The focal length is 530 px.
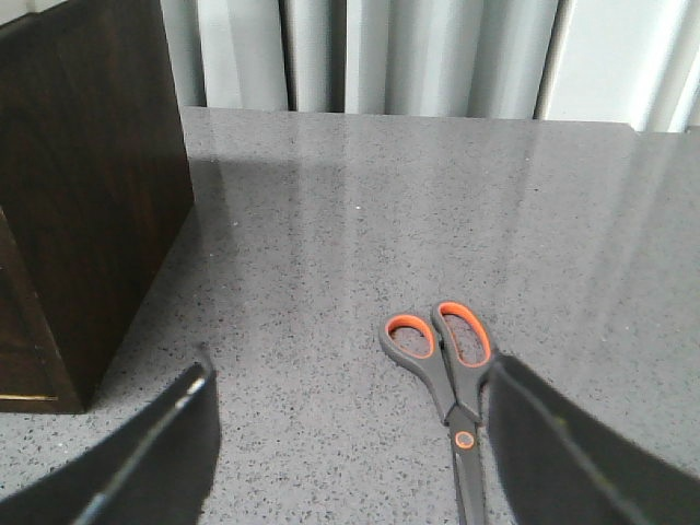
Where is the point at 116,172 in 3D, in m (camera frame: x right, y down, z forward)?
(-0.153, -0.051, 0.347)

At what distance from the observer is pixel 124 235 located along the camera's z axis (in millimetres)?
364

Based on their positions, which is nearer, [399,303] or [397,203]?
[399,303]

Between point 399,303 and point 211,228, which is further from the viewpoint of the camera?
point 211,228

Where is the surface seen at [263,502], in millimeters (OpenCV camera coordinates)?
(-48, 132, 282)

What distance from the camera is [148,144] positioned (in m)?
0.398

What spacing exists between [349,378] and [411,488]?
0.268 ft

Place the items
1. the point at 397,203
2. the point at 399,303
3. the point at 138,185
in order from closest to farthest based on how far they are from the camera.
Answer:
the point at 138,185
the point at 399,303
the point at 397,203

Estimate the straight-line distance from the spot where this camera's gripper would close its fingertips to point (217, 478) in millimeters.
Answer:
211

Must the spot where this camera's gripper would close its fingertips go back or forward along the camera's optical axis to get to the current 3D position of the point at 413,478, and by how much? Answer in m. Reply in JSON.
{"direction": "forward", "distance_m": 0.178}

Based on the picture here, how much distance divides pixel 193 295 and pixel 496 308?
232 millimetres

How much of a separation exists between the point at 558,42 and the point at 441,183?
0.266m

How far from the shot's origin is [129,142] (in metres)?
0.365

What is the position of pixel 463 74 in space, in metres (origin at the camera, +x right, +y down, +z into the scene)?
(0.142, -0.229, 0.700)

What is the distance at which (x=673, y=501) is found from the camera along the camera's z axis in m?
0.064

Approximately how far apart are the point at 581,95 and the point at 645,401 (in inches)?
18.66

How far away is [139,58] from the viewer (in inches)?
14.82

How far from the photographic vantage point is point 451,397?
12.94 inches

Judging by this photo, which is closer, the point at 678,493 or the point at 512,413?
the point at 678,493

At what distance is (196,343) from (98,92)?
0.563 feet

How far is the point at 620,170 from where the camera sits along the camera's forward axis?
1.979ft

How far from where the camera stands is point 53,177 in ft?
0.906

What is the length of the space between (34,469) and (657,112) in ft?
2.448

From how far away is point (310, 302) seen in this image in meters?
0.410

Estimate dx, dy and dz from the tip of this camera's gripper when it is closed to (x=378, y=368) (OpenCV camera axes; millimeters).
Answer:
(16, 47, 241)

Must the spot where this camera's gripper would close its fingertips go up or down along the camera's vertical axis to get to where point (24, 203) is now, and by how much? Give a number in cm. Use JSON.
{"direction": "up", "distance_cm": 5.4}

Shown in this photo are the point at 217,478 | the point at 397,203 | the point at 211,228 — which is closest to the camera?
the point at 217,478
